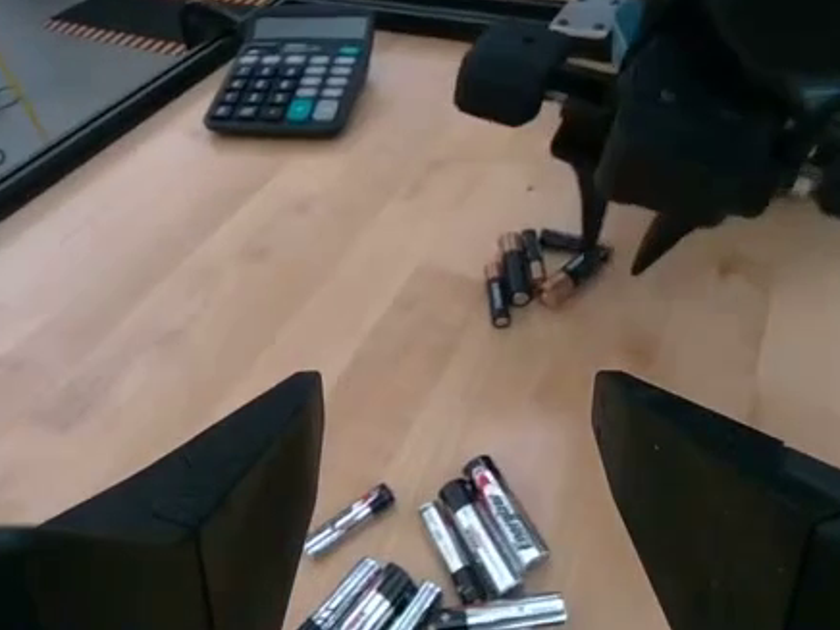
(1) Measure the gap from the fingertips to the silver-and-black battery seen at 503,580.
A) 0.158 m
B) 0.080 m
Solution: A) 0.158 m
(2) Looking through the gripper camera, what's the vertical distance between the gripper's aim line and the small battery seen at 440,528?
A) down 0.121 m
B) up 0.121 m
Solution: A) down 0.121 m
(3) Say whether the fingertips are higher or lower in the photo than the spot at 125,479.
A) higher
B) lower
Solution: A) higher
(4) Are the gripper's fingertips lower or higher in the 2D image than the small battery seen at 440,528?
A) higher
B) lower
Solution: A) higher
